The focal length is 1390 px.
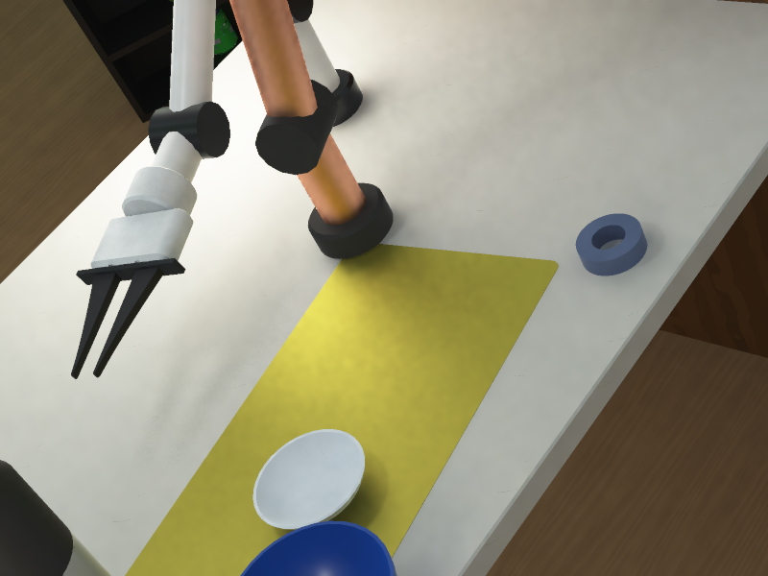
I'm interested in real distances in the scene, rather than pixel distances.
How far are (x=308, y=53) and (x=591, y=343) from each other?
0.550 meters

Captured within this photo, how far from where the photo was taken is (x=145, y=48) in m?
3.224

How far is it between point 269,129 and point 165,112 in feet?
0.458

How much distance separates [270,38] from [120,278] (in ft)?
0.898

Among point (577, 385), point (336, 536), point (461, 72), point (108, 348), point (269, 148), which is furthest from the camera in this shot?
point (461, 72)

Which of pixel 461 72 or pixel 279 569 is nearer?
pixel 279 569

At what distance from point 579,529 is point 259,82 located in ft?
2.783

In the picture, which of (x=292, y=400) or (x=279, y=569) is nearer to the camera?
(x=279, y=569)

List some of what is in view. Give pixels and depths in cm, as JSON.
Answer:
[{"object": "bowl", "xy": [309, 479], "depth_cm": 122.7}]

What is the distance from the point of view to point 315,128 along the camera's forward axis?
4.393 feet

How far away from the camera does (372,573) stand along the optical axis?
1.101m

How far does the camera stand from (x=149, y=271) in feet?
4.287

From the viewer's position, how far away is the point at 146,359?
1454 millimetres

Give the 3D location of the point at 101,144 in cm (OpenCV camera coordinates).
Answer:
(-64.2, -32.6, 315.6)

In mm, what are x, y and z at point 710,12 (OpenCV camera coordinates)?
(350, -295, 1488)

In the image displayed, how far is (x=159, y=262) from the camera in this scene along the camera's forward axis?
4.263 feet

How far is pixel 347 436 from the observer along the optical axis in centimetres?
121.4

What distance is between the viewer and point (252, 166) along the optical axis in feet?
5.372
